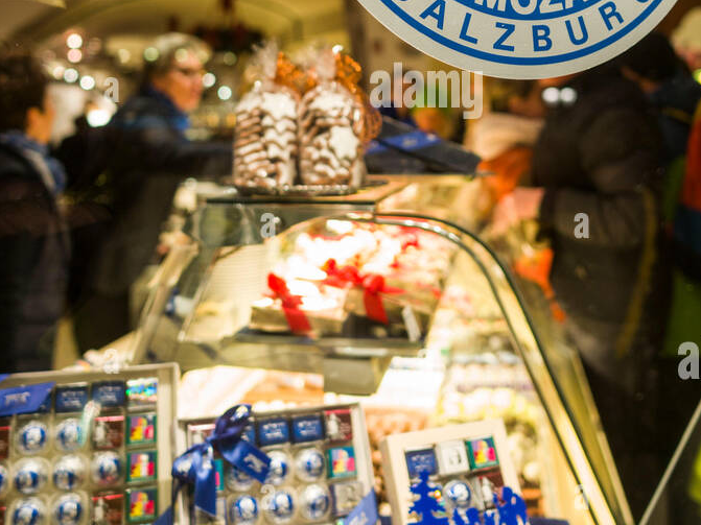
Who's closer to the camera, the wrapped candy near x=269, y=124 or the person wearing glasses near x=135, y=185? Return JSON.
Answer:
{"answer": "wrapped candy"}
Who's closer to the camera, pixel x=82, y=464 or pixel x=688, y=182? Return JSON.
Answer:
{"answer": "pixel x=82, y=464"}
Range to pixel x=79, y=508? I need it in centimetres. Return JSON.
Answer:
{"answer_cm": 116}
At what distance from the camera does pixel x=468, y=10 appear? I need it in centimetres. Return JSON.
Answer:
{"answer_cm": 107}
